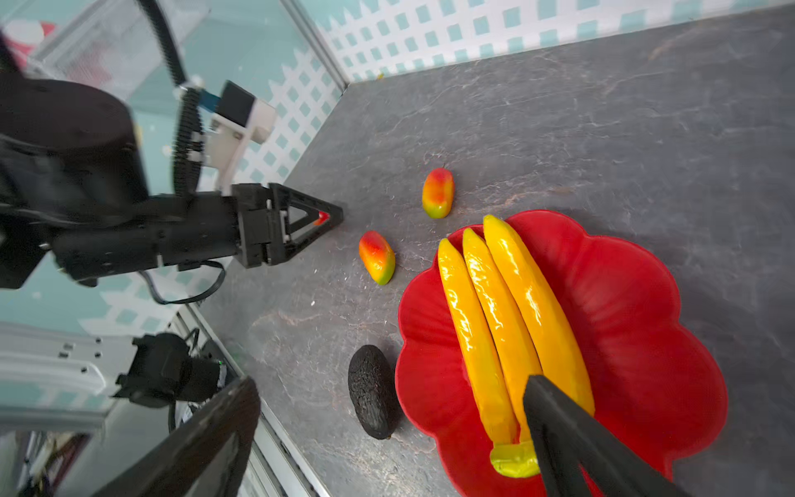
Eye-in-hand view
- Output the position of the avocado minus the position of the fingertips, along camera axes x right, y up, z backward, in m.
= (-0.021, -0.095, -0.217)
